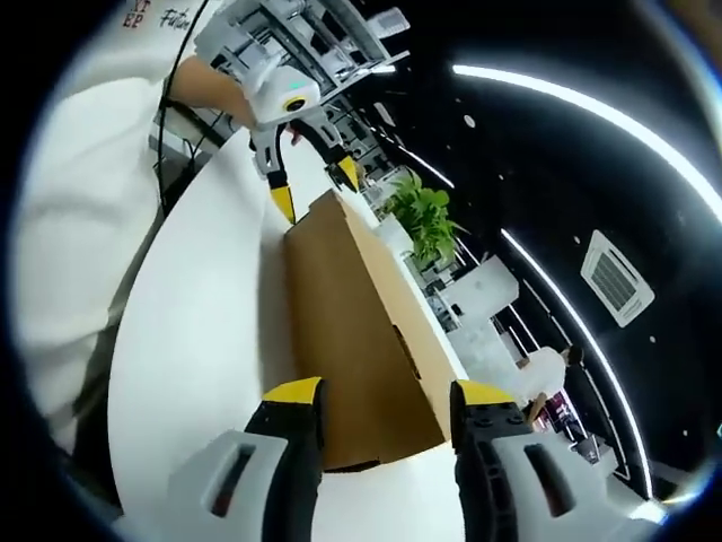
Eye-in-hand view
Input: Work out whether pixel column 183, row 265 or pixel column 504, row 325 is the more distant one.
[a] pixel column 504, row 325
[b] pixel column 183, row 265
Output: [a] pixel column 504, row 325
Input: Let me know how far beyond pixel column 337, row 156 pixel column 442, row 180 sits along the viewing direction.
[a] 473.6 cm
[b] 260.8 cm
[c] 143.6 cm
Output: [a] 473.6 cm
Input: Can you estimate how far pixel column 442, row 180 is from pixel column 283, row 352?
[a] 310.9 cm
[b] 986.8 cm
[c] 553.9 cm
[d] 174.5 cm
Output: [c] 553.9 cm
